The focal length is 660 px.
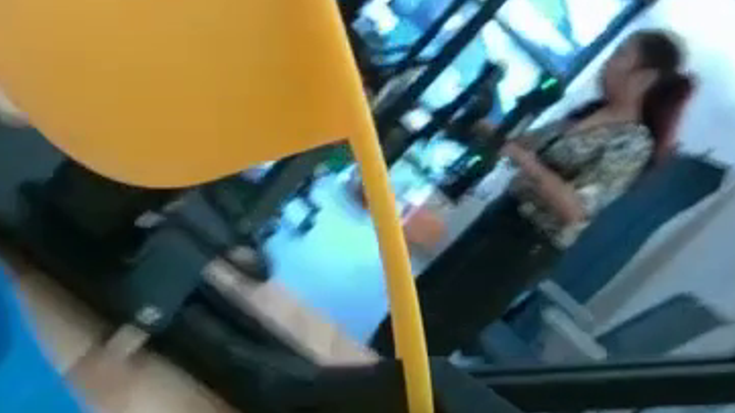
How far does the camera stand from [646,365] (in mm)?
338

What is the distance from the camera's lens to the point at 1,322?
18.3 centimetres

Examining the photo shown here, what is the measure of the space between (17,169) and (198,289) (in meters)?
0.10

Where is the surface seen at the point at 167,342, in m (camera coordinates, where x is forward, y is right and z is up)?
(0.305, -0.095, -0.065)

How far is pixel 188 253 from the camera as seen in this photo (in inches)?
13.74

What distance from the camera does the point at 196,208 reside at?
339mm

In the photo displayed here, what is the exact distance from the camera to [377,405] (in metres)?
0.08

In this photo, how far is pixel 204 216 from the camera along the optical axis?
341 millimetres

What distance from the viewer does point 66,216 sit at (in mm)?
301

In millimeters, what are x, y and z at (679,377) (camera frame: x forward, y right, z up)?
(332, 159, -87)

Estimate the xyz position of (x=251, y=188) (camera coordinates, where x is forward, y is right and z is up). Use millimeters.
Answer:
(343, -60, 9)

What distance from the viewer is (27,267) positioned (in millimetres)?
283

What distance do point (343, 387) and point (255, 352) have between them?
0.160 feet

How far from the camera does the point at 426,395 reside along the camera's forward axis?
0.08 metres
